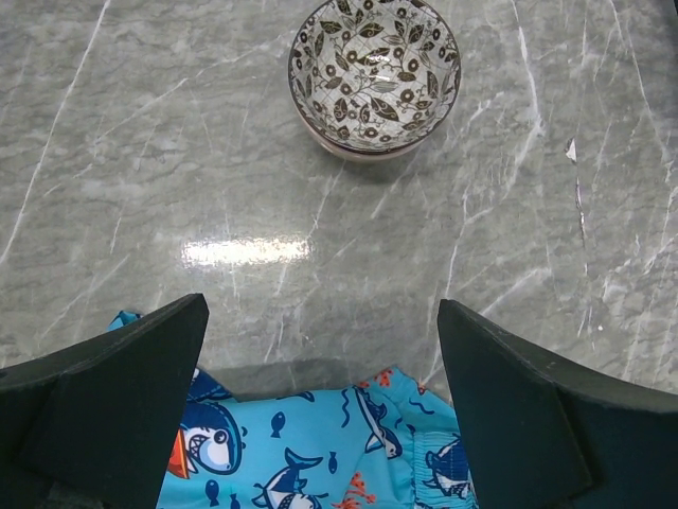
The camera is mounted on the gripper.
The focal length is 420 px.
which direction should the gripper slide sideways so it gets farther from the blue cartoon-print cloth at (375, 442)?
Left.
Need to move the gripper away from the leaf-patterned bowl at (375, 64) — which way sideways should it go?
Left.
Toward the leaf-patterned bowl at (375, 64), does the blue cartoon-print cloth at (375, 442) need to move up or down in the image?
Up.
